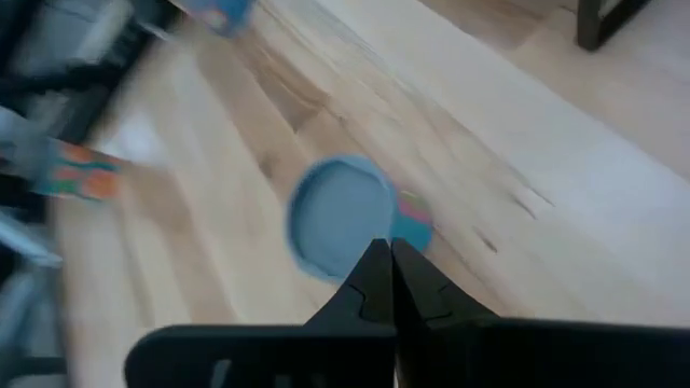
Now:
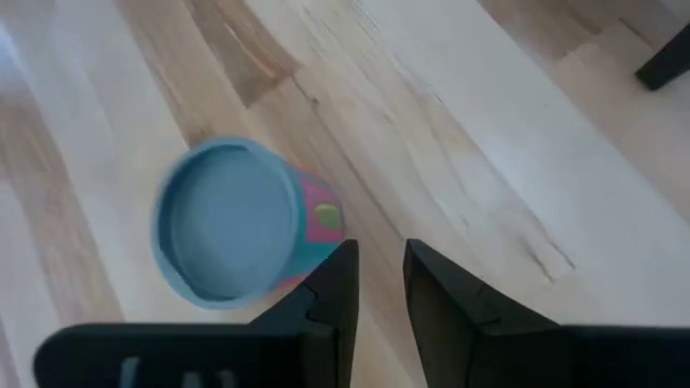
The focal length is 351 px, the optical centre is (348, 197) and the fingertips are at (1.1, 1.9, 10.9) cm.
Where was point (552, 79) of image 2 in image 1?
[515, 63]
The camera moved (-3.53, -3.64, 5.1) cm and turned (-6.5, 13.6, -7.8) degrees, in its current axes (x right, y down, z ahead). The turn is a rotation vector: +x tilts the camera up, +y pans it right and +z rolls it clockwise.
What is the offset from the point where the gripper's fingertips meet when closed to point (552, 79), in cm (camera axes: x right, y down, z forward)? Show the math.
Same point in image 1: (515, 63)
Lens distortion: small
Without the rotation = (515, 63) rotated by (6.5, -13.6, 7.8) degrees = (445, 47)
Shift in x = 445 − 552 = -107 px
Pixels from centre = 445 − 348 = 97 px
Depth = (focal length × move right − pixels from centre × move ahead) / shift = (351 × (-3.53) − 97 × 5.1) / (-107) = (-1239.03 − 494.7) / (-107) = -1733.73 / (-107) = 16.2 cm
Right of the camera = (x − centre x) × depth / focal length = (552 − 348) × 16.2 / 351 = 9.4 cm
Down from the camera = (y − centre y) × depth / focal length = (79 − 197) × 16.2 / 351 = -5.4 cm
From the fingertips = (right, down, depth) − fingertips = (9.4, -5.4, 16.2) − (1.1, 1.9, 10.9) = (8.3, -7.3, 5.3) cm
Between the fingers? no
